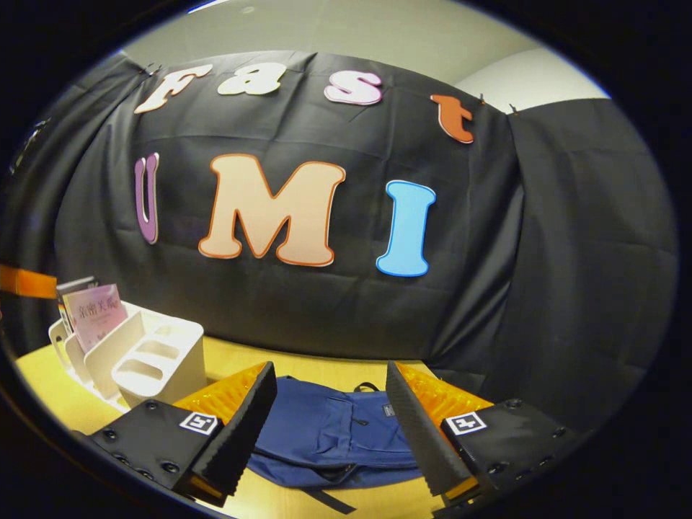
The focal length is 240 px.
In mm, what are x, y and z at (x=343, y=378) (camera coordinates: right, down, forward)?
(-3, 352, 526)

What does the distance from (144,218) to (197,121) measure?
353mm

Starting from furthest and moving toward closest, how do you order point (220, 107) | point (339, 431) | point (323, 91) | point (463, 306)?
point (463, 306) → point (323, 91) → point (220, 107) → point (339, 431)

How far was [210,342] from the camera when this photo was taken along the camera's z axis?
0.557 meters

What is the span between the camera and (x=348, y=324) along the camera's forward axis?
1.992ft

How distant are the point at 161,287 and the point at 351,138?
2.347ft

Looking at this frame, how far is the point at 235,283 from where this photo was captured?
0.541 metres

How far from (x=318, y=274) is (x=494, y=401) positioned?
86.8 centimetres

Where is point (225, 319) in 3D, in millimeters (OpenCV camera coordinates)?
(-333, 188, 554)

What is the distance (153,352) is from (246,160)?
52.5cm

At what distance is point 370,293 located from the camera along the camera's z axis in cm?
60.3

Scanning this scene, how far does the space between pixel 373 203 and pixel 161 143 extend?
0.667 meters

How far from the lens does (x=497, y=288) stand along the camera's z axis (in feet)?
2.271

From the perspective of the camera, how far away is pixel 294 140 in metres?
0.518

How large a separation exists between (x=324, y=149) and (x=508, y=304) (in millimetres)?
856

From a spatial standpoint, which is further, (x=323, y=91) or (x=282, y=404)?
(x=323, y=91)

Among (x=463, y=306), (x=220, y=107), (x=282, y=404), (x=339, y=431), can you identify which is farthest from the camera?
(x=463, y=306)

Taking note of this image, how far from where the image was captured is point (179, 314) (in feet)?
1.694

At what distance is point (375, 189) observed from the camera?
1.888 feet

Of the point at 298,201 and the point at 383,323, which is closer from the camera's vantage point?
the point at 298,201

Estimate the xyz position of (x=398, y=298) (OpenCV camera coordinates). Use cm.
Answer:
(14.8, 12.1, 62.0)

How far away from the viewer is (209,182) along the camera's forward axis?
18.95 inches

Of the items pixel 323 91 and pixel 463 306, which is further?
pixel 463 306
